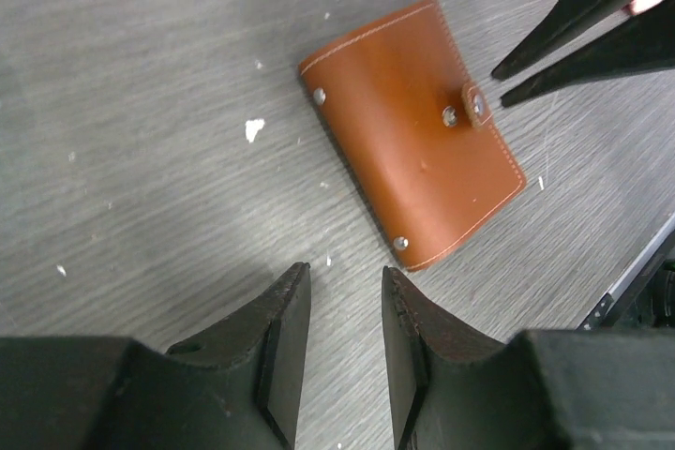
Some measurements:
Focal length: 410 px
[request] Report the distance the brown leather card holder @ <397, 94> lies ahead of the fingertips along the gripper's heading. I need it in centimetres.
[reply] Roughly 7.3 centimetres.
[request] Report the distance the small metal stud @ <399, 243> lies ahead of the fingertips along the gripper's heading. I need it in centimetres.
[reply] Roughly 3.0 centimetres.
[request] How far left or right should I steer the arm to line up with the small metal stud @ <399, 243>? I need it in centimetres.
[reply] 2.4 centimetres to the right or so.
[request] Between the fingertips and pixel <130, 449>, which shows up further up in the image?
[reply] In the image, the fingertips appear further up.
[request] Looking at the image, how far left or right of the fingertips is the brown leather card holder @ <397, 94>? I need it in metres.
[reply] Something like 0.022 metres to the right.
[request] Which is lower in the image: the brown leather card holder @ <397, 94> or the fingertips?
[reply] The fingertips are lower in the image.
